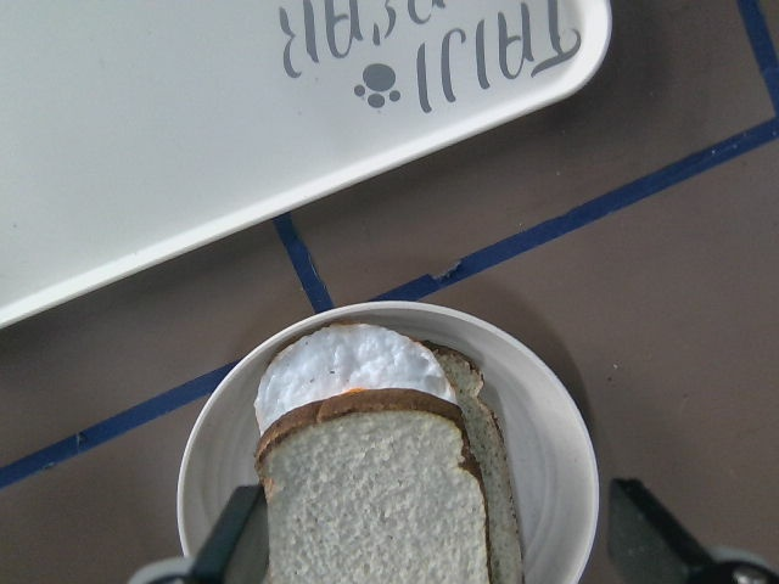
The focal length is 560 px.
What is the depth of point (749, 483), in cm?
29.7
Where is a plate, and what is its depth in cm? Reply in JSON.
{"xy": [544, 431], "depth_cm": 27.6}
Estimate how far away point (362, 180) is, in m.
0.262
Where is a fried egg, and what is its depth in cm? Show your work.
Location: (342, 358)
Endpoints: (260, 384), (435, 357)
Span in pixels = √((435 - 260)² + (384 - 357)²) = 177 px
Physical span ≈ 8.1 cm
Distance from the camera = focal length · physical span / span in pixels = 560 · 8.1 / 177 = 25.6 cm
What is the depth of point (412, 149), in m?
0.262
